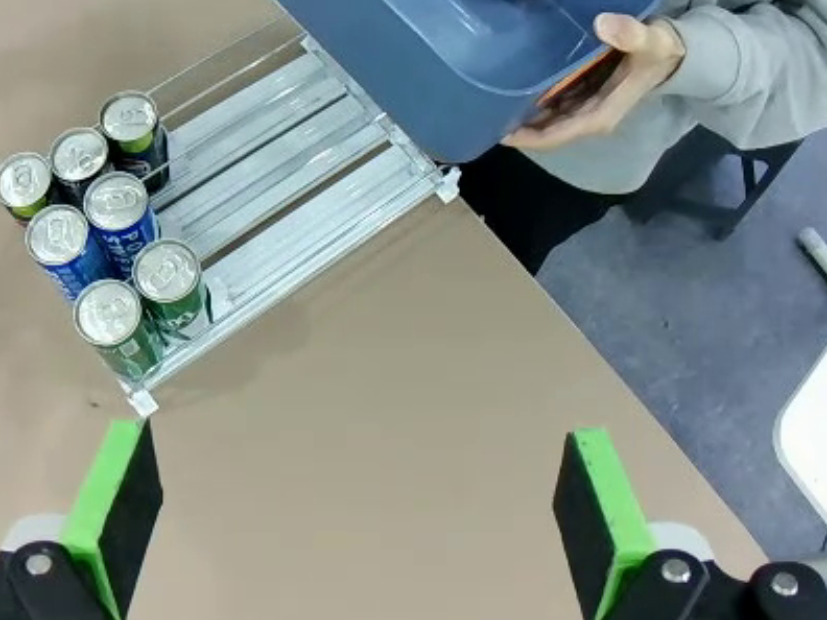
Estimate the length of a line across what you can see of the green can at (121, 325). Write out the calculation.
Actual size ≈ 4.6 cm
Endpoints: (96, 349), (141, 308)
Size in the image = √((141 − 96)² + (349 − 308)²) = 61 px
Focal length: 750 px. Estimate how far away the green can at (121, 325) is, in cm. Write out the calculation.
Distance = focal length × actual size / size in the image = 750 × 4.6 / 61 = 56.6 cm
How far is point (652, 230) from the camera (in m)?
1.811
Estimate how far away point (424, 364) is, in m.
0.687
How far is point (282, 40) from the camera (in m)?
0.823
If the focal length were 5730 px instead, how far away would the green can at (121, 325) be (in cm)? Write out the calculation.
Distance = focal length × actual size / size in the image = 5730 × 4.6 / 61 = 432.1 cm
